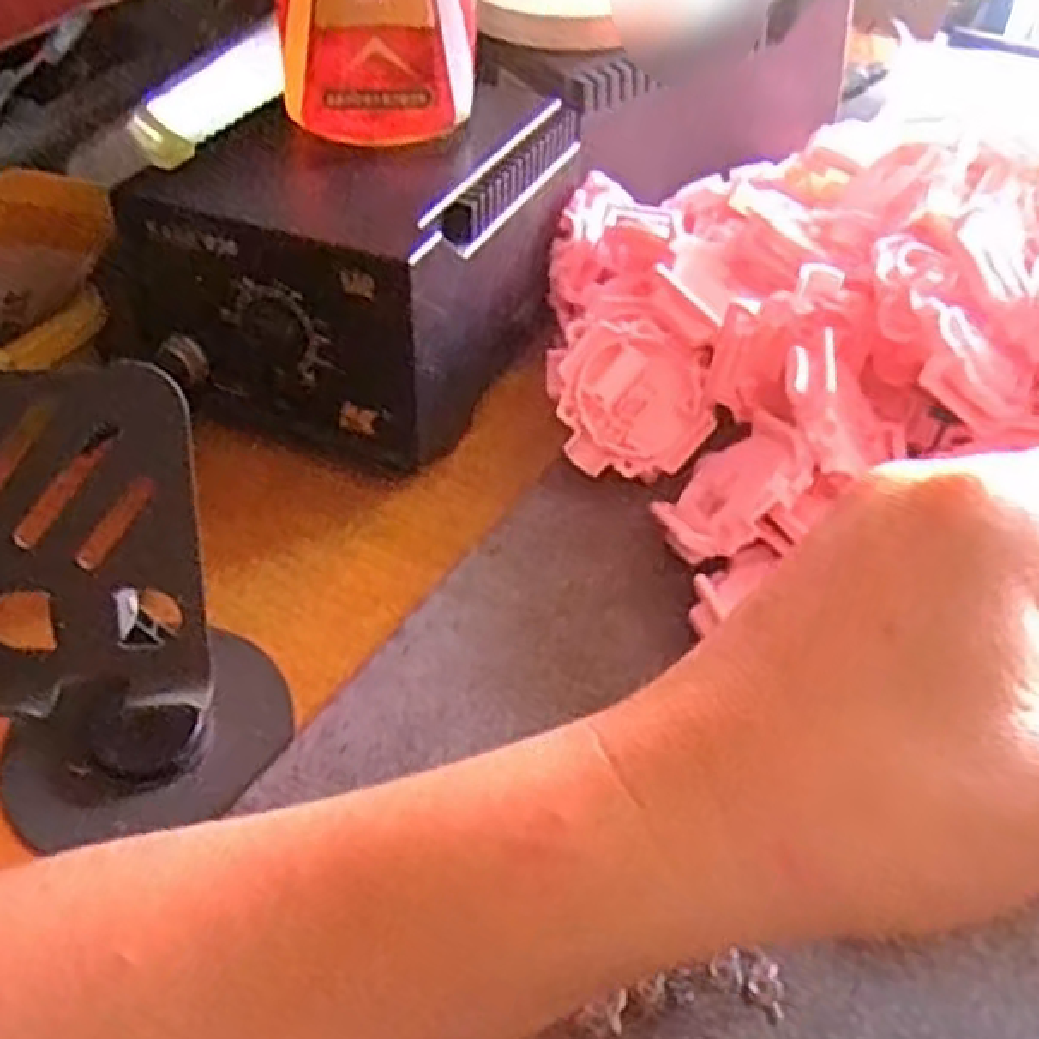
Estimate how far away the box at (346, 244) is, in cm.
41.5
